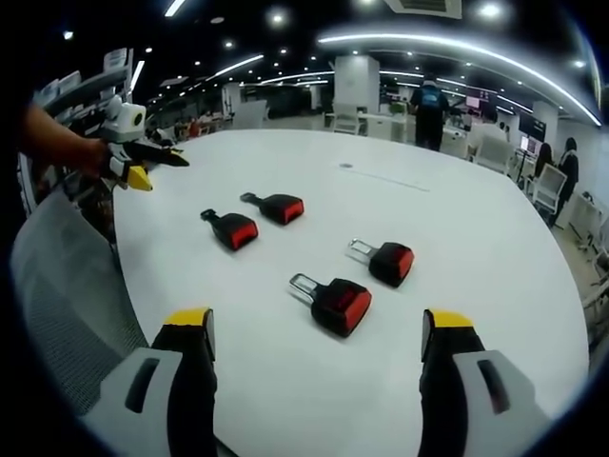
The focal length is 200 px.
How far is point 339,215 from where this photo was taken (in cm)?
36.1

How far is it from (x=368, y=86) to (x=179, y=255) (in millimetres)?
5006

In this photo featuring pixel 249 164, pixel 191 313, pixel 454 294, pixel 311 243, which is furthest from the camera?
pixel 249 164

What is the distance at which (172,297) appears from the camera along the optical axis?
0.20 m

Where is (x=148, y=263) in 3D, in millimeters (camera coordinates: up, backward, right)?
(-60, -250, -265)

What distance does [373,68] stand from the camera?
3566mm

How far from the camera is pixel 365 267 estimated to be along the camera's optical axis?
25.3 cm

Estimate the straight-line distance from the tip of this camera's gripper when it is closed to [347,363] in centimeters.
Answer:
7.1

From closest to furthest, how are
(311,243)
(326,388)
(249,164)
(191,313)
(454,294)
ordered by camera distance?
(191,313) → (326,388) → (454,294) → (311,243) → (249,164)

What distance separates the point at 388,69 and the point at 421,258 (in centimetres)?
584.8

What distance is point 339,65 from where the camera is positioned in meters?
3.68

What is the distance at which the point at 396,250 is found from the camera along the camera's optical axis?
234mm

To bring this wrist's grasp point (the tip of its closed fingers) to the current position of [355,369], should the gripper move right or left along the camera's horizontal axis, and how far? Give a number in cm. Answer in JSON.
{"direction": "right", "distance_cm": 3.6}

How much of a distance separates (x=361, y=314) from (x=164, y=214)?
0.46 meters

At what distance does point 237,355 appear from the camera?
0.500 feet

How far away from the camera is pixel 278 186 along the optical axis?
0.48 meters

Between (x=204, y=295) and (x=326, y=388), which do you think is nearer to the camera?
(x=326, y=388)

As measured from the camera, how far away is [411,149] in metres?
0.92

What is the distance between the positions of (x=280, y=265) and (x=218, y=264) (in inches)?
3.51

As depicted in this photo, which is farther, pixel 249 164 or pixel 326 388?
pixel 249 164

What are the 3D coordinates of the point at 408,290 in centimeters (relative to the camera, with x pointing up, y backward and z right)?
(-7.7, -21.4, 11.9)

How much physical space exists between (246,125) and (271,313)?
170.0cm

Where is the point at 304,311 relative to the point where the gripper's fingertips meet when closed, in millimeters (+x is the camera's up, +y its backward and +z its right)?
(-28, -74, -10)

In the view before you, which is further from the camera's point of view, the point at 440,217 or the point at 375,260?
the point at 440,217

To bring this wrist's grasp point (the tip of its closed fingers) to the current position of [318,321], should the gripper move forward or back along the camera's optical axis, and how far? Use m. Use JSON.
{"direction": "forward", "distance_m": 0.058}

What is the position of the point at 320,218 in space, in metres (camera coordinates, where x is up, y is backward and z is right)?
(0.014, -0.354, 0.018)
